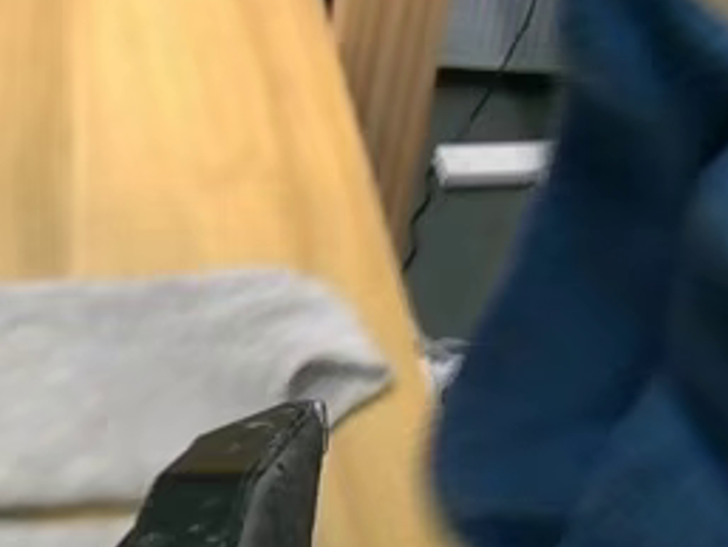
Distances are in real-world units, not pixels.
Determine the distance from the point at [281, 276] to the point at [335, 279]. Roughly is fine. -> Approximately 20 millimeters.
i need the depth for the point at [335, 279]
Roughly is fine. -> Approximately 362 millimeters.
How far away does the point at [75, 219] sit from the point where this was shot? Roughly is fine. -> Approximately 367 millimeters.
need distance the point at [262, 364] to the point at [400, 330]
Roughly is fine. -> Approximately 53 millimeters.
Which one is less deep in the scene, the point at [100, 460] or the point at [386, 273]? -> The point at [100, 460].
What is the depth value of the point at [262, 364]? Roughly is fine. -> Approximately 316 millimeters.
